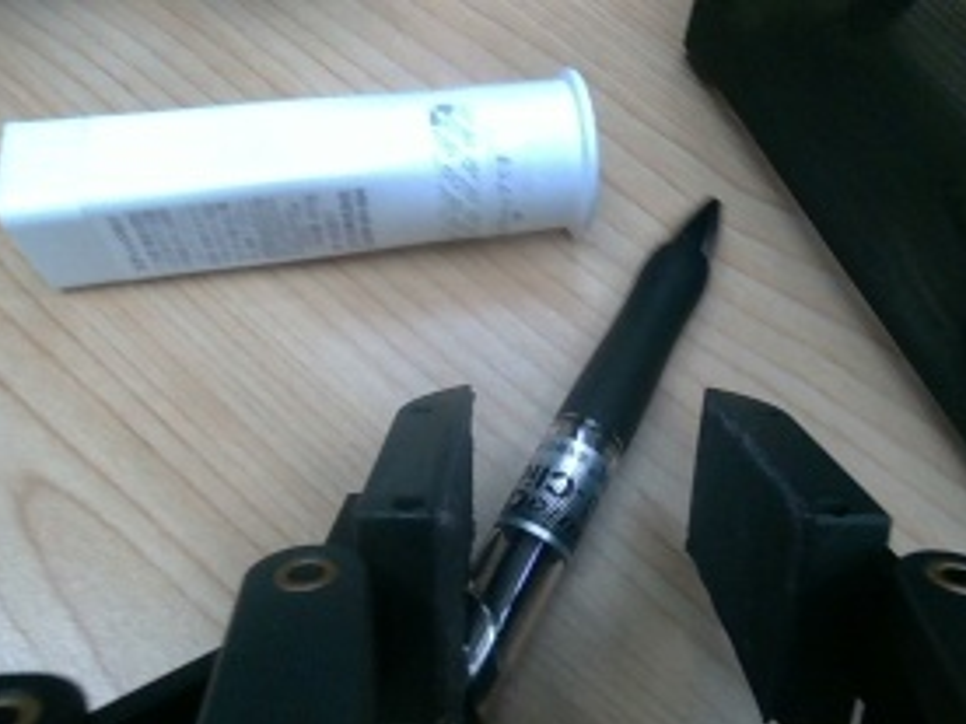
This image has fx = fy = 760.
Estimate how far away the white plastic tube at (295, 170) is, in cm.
11.4
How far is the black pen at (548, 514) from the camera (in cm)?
10.5
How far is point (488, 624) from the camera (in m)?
0.10
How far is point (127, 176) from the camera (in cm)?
11.1
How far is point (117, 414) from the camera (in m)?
0.12
